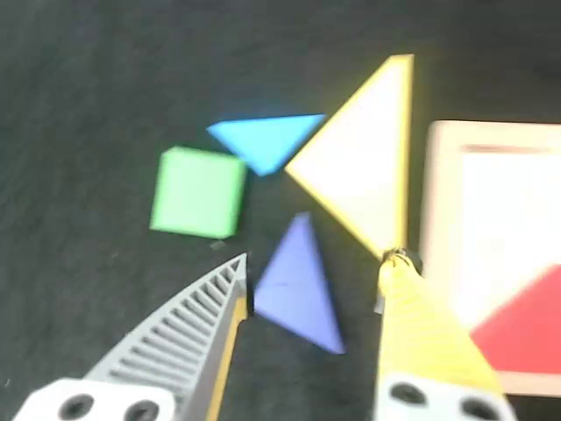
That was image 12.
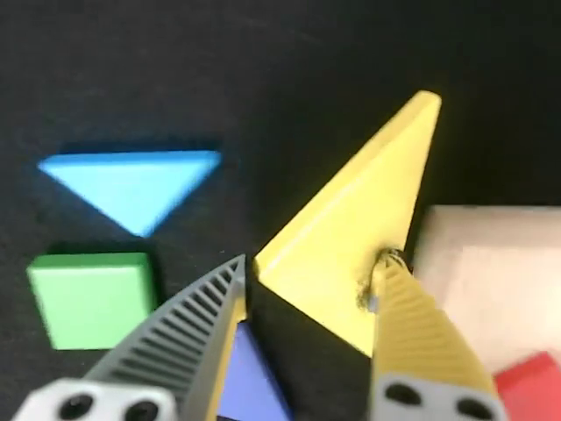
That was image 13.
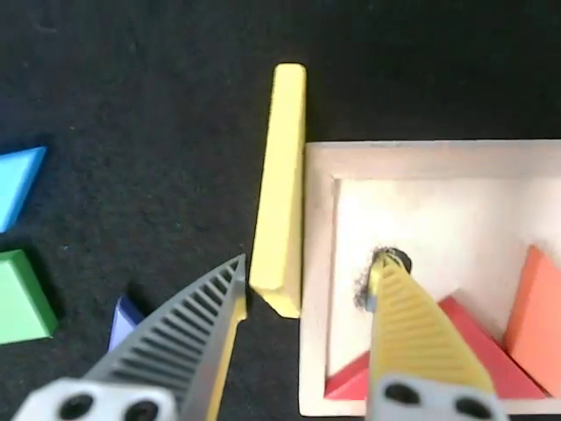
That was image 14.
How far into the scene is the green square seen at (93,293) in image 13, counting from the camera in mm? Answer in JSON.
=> {"value_mm": 121}
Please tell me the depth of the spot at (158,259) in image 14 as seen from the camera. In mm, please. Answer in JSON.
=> {"value_mm": 140}
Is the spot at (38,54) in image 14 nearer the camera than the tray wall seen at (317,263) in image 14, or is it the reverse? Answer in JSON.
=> {"value": "spot at (38,54) in image 14"}
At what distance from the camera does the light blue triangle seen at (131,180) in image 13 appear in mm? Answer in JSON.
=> {"value_mm": 112}
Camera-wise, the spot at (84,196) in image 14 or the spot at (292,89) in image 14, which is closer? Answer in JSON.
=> {"value": "spot at (292,89) in image 14"}
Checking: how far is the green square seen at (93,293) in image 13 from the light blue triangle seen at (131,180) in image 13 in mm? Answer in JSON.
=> {"value_mm": 38}
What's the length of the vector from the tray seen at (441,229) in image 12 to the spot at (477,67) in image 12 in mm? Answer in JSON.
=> {"value_mm": 73}
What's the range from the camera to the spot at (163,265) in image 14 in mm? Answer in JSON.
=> {"value_mm": 141}
